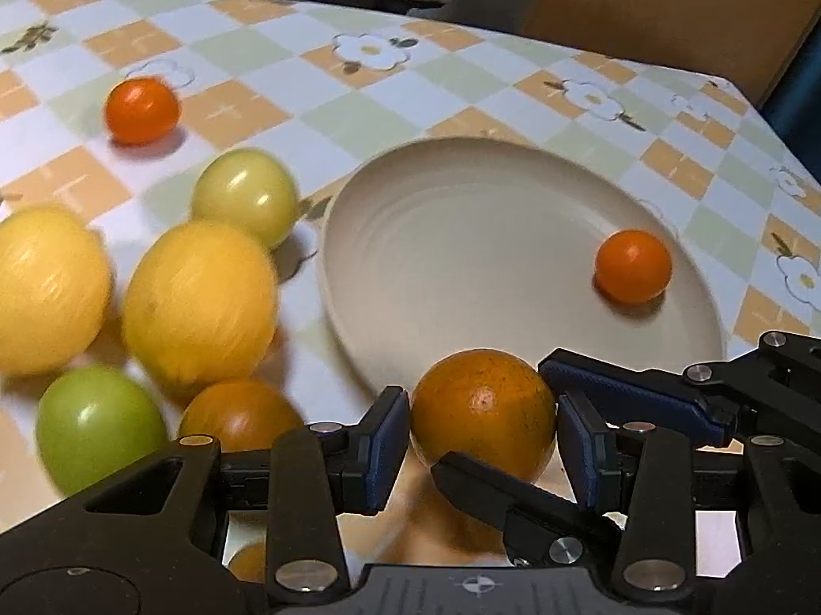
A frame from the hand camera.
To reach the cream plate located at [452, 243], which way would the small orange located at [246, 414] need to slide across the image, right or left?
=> Right
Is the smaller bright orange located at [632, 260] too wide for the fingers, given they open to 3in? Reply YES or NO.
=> NO
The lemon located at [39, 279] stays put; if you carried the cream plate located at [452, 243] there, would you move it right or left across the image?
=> Left
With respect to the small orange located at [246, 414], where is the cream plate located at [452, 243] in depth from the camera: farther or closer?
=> Farther
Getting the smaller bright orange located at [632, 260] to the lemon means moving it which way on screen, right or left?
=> Left
